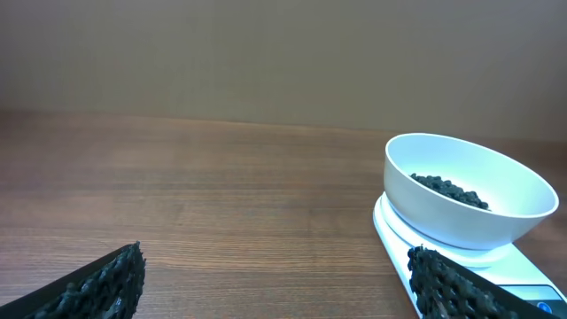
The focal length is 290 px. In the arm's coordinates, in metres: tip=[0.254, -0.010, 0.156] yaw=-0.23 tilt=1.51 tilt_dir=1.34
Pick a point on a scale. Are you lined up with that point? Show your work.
Scale: pixel (500, 265)
Where the gripper would land if it went straight down: below the image
Error right in the image ≈ 0.242 m
Error up in the image ≈ 0.140 m
Image right, in the arm's axes = (cos(yaw), sin(yaw)) = (cos(-0.23), sin(-0.23)) = (0.974, -0.228)
Image up, in the arm's axes = (-sin(yaw), cos(yaw)) = (0.228, 0.974)
Move = error right × image right + error up × image up = 0.242 × (0.974, -0.228) + 0.140 × (0.228, 0.974) = (0.268, 0.081) m
Target = tip + move = (0.254, -0.010) + (0.268, 0.081) = (0.522, 0.071) m
Length of the move = √(0.268² + 0.081²) = 0.280 m
Lined up (within 0.02 m)? 0.280 ≥ 0.02, so no
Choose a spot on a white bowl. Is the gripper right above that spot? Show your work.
White bowl: pixel (469, 227)
Where the gripper would land if it went straight down: below the image
Error right in the image ≈ 0.176 m
Error up in the image ≈ 0.129 m
Image right, in the arm's axes = (cos(yaw), sin(yaw)) = (cos(-0.23), sin(-0.23)) = (0.974, -0.228)
Image up, in the arm's axes = (-sin(yaw), cos(yaw)) = (0.228, 0.974)
Move = error right × image right + error up × image up = 0.176 × (0.974, -0.228) + 0.129 × (0.228, 0.974) = (0.201, 0.086) m
Target = tip + move = (0.254, -0.010) + (0.201, 0.086) = (0.455, 0.076) m
Length of the move = √(0.201² + 0.086²) = 0.219 m
Lined up (within 0.02 m)? 0.219 ≥ 0.02, so no
